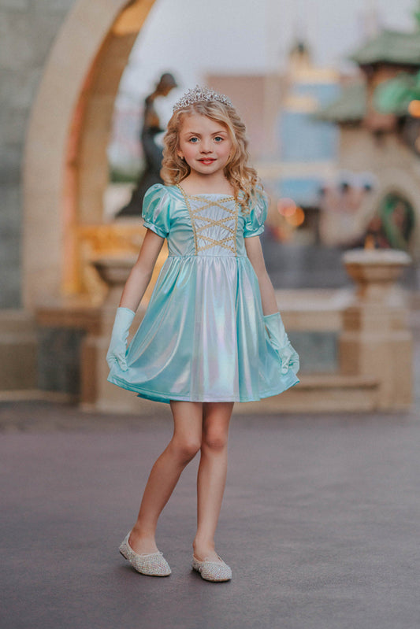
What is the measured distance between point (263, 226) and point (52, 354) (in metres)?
5.12

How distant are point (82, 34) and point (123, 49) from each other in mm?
1898

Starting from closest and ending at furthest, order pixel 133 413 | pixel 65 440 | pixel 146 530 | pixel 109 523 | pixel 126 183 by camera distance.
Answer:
pixel 146 530
pixel 109 523
pixel 65 440
pixel 133 413
pixel 126 183

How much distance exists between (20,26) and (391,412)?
15.1 feet

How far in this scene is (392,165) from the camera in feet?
100.0

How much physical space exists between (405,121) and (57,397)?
2345 cm

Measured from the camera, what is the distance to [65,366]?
27.8 ft

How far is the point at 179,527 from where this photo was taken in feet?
13.6

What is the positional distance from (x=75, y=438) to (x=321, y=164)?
42.0m

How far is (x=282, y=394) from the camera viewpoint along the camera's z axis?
25.5 feet

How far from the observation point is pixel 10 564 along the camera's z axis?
3580mm

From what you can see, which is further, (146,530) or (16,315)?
(16,315)

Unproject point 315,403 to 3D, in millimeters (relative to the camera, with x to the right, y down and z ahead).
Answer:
(841, 709, 7797)

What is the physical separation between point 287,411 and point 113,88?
4.79m

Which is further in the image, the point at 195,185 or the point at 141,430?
the point at 141,430

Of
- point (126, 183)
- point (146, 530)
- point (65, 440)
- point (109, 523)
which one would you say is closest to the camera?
point (146, 530)

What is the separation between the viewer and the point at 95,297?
10102 millimetres

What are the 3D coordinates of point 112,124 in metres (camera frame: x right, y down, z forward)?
(-1.09, -2.12, 10.91)

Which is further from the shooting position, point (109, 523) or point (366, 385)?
point (366, 385)

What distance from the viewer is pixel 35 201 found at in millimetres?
8734

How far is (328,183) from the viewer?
37.1m

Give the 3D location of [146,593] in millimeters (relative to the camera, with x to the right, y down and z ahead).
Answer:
(-213, 932, 3262)

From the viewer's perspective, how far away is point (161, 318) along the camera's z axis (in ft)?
11.3
